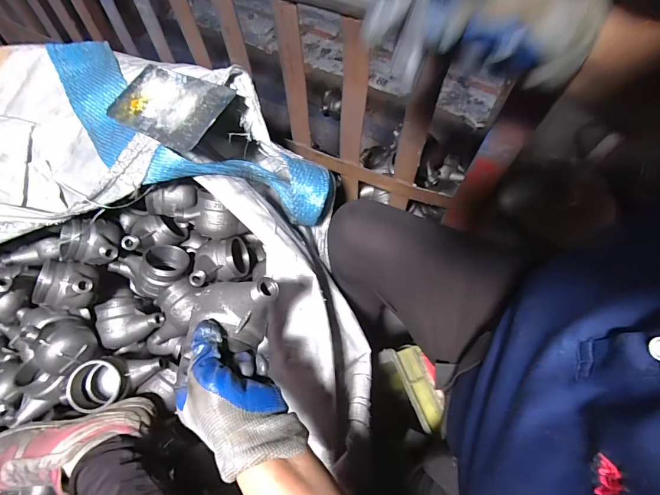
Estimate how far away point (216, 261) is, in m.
0.59
